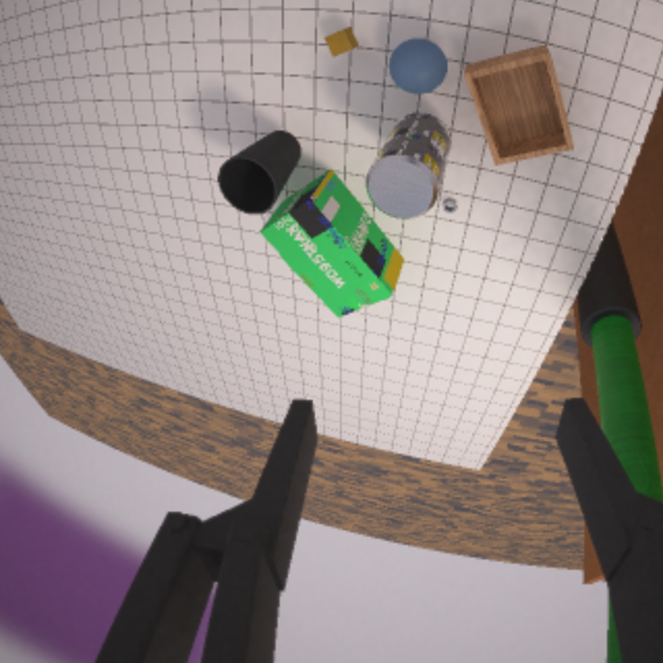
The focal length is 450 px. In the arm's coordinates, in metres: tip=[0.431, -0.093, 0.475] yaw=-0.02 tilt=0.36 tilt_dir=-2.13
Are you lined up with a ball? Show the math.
Ball: at (417, 65)
Going straight down, the gripper lands at: (489, 65)
Error right in the picture ≈ -0.063 m
Error up in the picture ≈ 0.008 m
Picture right, in the arm's axes = (cos(yaw), sin(yaw)) = (cos(-0.02), sin(-0.02)) = (1.000, -0.020)
Picture up, in the arm's axes = (-sin(yaw), cos(yaw)) = (0.020, 1.000)
Move = error right × picture right + error up × picture up = -0.063 × (1.000, -0.020) + 0.008 × (0.020, 1.000) = (-0.063, 0.009) m
New position = tip + move = (0.431, -0.093) + (-0.063, 0.009) = (0.368, -0.084) m
Distance to move = √((-0.063)² + 0.009²) = 0.064 m
Lined up (within 0.02 m)? 0.064 ≥ 0.02, so no
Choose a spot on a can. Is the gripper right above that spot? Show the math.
Can: at (409, 166)
Going straight down, the gripper lands at: (489, 65)
Error right in the picture ≈ -0.060 m
Error up in the picture ≈ -0.066 m
Picture right, in the arm's axes = (cos(yaw), sin(yaw)) = (cos(-0.02), sin(-0.02)) = (1.000, -0.020)
Picture up, in the arm's axes = (-sin(yaw), cos(yaw)) = (0.020, 1.000)
Move = error right × picture right + error up × picture up = -0.060 × (1.000, -0.020) + (-0.066) × (0.020, 1.000) = (-0.061, -0.065) m
New position = tip + move = (0.431, -0.093) + (-0.061, -0.065) = (0.370, -0.158) m
Distance to move = √((-0.061)² + (-0.065)²) = 0.089 m
Lined up (within 0.02 m)? 0.089 ≥ 0.02, so no
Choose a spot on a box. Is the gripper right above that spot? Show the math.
Box: at (334, 245)
Going straight down, the gripper lands at: (489, 65)
Error right in the picture ≈ -0.154 m
Error up in the picture ≈ -0.196 m
Picture right, in the arm's axes = (cos(yaw), sin(yaw)) = (cos(-0.02), sin(-0.02)) = (1.000, -0.020)
Picture up, in the arm's axes = (-sin(yaw), cos(yaw)) = (0.020, 1.000)
Move = error right × picture right + error up × picture up = -0.154 × (1.000, -0.020) + (-0.196) × (0.020, 1.000) = (-0.158, -0.193) m
New position = tip + move = (0.431, -0.093) + (-0.158, -0.193) = (0.273, -0.286) m
Distance to move = √((-0.158)² + (-0.193)²) = 0.249 m
Lined up (within 0.02 m)? 0.249 ≥ 0.02, so no
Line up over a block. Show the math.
Block: at (340, 42)
Going straight down, the gripper lands at: (489, 65)
Error right in the picture ≈ -0.145 m
Error up in the picture ≈ 0.023 m
Picture right, in the arm's axes = (cos(yaw), sin(yaw)) = (cos(-0.02), sin(-0.02)) = (1.000, -0.020)
Picture up, in the arm's axes = (-sin(yaw), cos(yaw)) = (0.020, 1.000)
Move = error right × picture right + error up × picture up = -0.145 × (1.000, -0.020) + 0.023 × (0.020, 1.000) = (-0.145, 0.026) m
New position = tip + move = (0.431, -0.093) + (-0.145, 0.026) = (0.286, -0.067) m
Distance to move = √((-0.145)² + 0.026²) = 0.147 m
Lined up already (within 0.02 m)? 0.147 ≥ 0.02, so no
